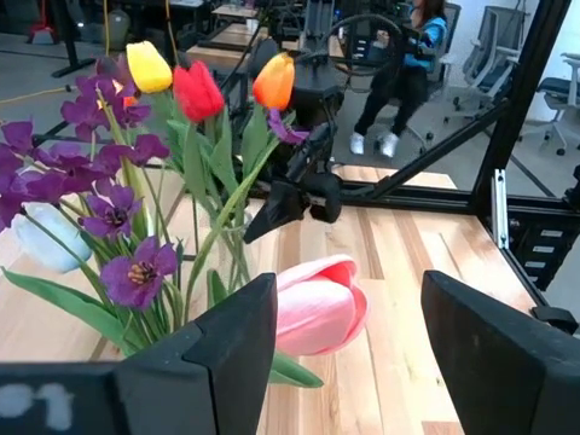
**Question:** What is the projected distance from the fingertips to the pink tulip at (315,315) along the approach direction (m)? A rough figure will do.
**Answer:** Close to 0.02 m.

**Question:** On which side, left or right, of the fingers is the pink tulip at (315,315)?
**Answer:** Left, I think.

